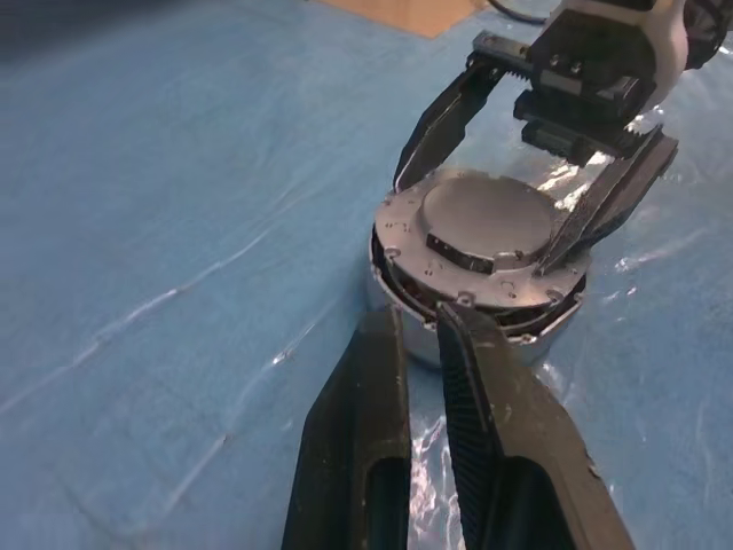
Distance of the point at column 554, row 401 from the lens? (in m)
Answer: 0.068
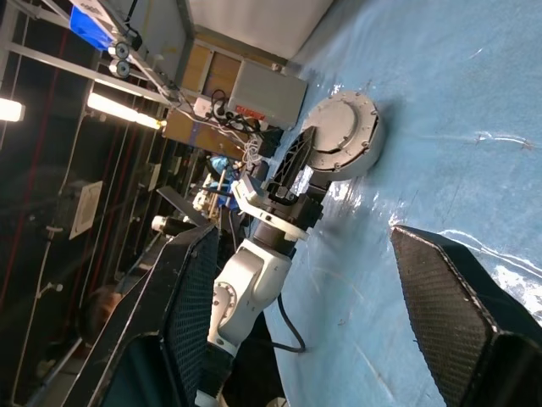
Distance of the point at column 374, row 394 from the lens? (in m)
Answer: 0.222
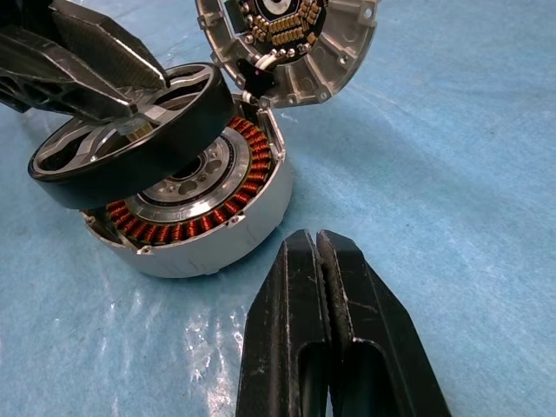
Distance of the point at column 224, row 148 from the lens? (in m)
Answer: 0.151
